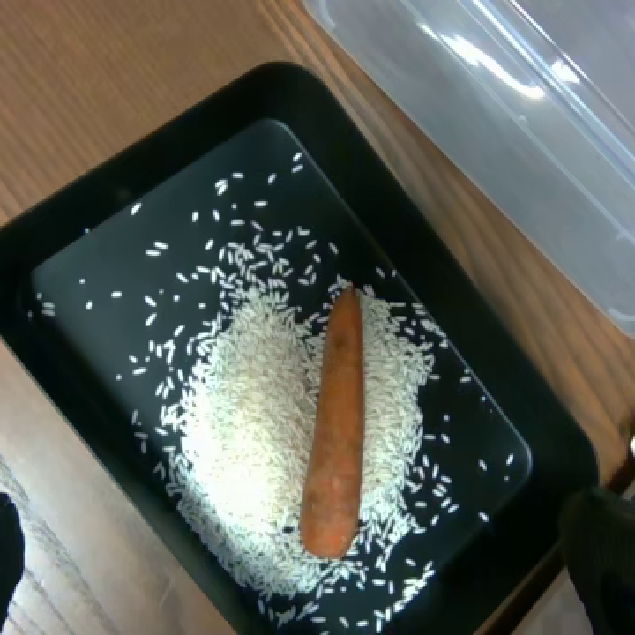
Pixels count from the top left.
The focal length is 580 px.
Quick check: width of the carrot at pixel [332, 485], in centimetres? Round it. Roughly 2 centimetres.
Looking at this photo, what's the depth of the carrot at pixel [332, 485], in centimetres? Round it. Roughly 26 centimetres.
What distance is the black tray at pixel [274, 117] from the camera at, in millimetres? Roughly 304 millimetres.
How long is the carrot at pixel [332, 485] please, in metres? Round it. Roughly 0.13 metres.
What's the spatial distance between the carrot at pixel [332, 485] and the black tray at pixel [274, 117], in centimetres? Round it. Roughly 19 centimetres.
